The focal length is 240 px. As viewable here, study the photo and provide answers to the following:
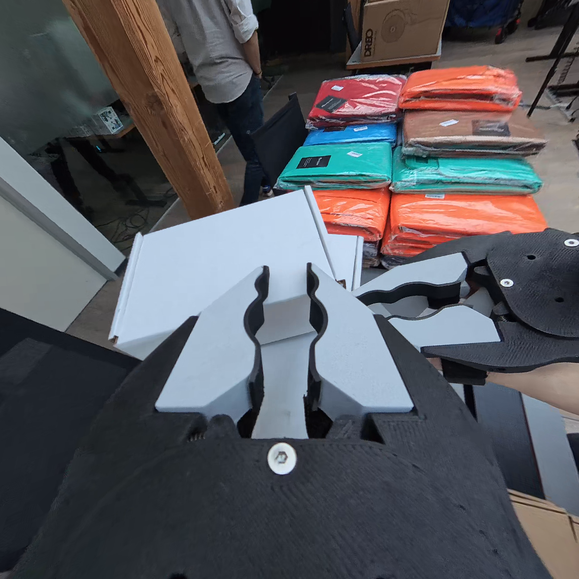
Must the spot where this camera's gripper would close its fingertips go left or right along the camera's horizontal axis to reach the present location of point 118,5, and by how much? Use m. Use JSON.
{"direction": "left", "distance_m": 0.439}

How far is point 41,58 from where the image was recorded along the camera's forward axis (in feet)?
4.906

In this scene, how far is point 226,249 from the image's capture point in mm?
181

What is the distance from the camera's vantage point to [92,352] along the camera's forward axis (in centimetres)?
65.6

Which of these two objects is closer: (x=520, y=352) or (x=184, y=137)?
(x=520, y=352)

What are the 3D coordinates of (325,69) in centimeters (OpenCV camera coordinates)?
(66.3, -401.5, 443.4)

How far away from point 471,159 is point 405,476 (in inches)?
36.49

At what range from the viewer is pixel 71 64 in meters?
1.642

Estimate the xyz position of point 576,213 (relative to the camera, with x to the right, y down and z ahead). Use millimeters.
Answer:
(2028, -540, 1717)

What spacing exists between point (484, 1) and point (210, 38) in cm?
524.5

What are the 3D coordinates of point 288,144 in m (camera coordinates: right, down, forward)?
(-0.004, -0.692, 1.162)

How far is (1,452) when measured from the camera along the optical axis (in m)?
0.511

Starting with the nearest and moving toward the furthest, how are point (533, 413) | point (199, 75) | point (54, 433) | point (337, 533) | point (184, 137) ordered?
point (337, 533)
point (533, 413)
point (54, 433)
point (184, 137)
point (199, 75)

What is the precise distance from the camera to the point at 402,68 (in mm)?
2127

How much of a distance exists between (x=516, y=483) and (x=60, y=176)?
2788mm

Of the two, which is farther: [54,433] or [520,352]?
[54,433]

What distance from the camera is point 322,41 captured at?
485.8cm

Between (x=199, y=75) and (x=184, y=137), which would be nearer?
(x=184, y=137)

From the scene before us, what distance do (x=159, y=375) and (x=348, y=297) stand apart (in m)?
0.075

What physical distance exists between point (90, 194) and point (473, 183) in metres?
4.000

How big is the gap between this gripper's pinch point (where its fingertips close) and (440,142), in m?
0.814

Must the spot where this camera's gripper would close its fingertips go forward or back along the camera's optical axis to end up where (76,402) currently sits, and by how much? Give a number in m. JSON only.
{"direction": "forward", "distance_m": 0.463}

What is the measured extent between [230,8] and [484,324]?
5.756ft

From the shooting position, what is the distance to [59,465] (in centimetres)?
58.2

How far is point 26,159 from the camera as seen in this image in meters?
1.526

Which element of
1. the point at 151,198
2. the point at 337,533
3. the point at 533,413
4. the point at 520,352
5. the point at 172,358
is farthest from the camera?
the point at 151,198

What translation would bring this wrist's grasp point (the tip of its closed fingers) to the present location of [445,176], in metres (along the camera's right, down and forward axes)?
(0.437, -0.301, 0.525)
